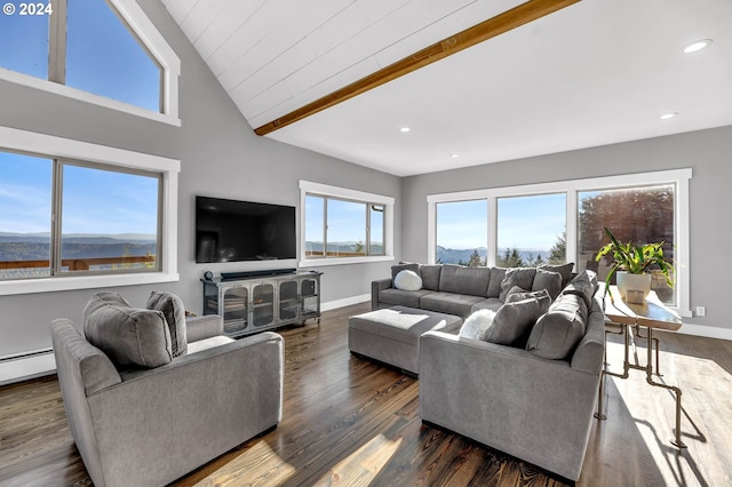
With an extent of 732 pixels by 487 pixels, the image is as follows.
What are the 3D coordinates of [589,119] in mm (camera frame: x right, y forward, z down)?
(2612, 3590, -1450)

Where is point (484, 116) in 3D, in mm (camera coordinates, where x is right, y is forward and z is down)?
(1365, 3545, -1471)

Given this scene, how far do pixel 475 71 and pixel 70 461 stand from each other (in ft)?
12.7

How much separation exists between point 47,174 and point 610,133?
20.4ft

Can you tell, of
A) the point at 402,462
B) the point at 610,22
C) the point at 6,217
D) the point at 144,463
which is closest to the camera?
the point at 144,463

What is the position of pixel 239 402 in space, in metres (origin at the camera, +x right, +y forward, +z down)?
(-0.71, 1.72, 0.90)

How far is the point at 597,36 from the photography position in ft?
7.25

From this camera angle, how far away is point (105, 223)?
10.0ft

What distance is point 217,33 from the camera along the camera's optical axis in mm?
3213

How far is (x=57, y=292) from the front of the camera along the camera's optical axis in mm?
2707

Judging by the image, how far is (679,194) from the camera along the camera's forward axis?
4.02 metres

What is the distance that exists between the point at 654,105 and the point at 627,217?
1811mm

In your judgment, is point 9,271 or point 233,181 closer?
point 9,271

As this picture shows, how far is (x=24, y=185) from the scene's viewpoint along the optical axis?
2619mm

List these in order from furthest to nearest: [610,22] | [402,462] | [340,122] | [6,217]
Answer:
[340,122] → [6,217] → [610,22] → [402,462]

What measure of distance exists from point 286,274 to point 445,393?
2.73 metres

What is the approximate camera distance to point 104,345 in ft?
4.75

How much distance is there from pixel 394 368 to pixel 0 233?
3.51m

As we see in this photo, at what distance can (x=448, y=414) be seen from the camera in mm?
1866

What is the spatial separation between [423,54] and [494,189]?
363 centimetres

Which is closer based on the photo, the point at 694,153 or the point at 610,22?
the point at 610,22

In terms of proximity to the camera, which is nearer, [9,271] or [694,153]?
[9,271]

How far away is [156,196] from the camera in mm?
3371
